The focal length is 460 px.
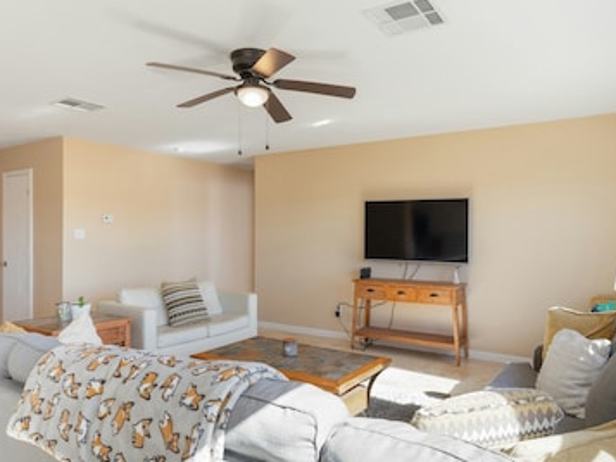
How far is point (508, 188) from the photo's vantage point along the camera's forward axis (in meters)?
4.55

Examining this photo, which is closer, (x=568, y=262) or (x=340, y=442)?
(x=340, y=442)

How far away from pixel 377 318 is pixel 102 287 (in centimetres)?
328

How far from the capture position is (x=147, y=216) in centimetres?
617

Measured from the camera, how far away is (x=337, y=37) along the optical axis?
262cm

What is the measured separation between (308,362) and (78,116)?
319 centimetres

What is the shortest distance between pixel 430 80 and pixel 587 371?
215cm

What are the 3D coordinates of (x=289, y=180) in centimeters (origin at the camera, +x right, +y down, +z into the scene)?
(-24, -67, 613)

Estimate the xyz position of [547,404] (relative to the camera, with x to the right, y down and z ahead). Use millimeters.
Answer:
(712, 514, 1349)

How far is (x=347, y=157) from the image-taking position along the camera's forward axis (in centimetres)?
562

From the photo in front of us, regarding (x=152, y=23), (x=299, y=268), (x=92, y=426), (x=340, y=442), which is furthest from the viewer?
(x=299, y=268)

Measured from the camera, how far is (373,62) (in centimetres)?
299

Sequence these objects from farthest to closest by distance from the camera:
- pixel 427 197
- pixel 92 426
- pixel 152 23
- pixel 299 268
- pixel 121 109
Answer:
1. pixel 299 268
2. pixel 427 197
3. pixel 121 109
4. pixel 152 23
5. pixel 92 426

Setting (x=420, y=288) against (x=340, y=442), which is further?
(x=420, y=288)

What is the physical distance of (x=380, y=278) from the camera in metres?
5.26

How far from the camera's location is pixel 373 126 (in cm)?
469

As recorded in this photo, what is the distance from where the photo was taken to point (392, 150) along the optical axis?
528 centimetres

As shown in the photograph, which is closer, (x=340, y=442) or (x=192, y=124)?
(x=340, y=442)

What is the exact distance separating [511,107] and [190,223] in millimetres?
4522

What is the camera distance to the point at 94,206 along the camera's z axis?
552 centimetres

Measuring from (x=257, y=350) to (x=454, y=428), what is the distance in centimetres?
231

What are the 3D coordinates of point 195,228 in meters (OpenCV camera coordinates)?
(-1.62, -0.03, 6.81)

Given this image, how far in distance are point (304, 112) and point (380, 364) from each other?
2.32m
